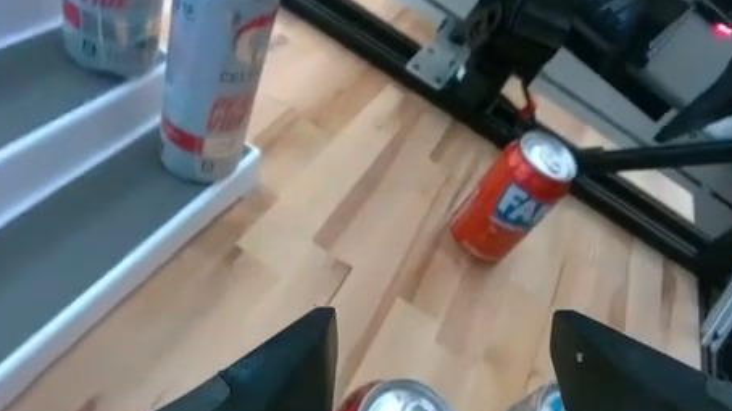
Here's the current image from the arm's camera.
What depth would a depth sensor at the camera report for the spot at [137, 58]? 36.7 centimeters or so.
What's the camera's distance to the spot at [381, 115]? 58.6 centimeters or so.
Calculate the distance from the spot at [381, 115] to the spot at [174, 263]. Looks like 29.2 centimeters.
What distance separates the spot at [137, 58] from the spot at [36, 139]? Estimated: 8.6 centimeters.
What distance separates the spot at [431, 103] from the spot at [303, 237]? Somewhere around 27.8 centimeters.
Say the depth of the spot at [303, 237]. Somewhere near 44.0 centimeters.
